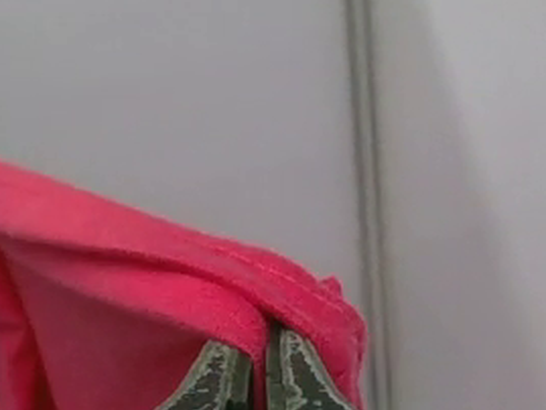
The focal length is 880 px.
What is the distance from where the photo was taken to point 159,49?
0.970 metres

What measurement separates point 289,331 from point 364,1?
3.264 feet

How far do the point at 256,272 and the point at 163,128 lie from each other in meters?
0.858

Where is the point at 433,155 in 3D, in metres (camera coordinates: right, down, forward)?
(0.194, -0.060, 1.056)

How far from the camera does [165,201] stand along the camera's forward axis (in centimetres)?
100.9

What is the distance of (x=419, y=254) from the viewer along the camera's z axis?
112.0 centimetres

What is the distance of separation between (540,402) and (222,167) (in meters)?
0.460

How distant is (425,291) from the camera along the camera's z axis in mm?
1127

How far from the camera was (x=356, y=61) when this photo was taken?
1.104 meters

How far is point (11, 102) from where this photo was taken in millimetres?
892

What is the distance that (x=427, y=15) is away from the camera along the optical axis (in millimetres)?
1003

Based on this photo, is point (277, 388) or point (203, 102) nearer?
point (277, 388)

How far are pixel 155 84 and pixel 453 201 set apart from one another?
0.375 meters

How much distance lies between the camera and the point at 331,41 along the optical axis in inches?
43.30

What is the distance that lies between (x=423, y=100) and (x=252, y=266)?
92.4 cm

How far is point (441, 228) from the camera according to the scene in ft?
3.518

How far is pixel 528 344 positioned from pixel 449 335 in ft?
0.426

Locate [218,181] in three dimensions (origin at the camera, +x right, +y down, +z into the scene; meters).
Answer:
(-0.064, -0.027, 1.043)

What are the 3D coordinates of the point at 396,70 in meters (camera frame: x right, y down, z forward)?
(0.152, -0.164, 1.071)
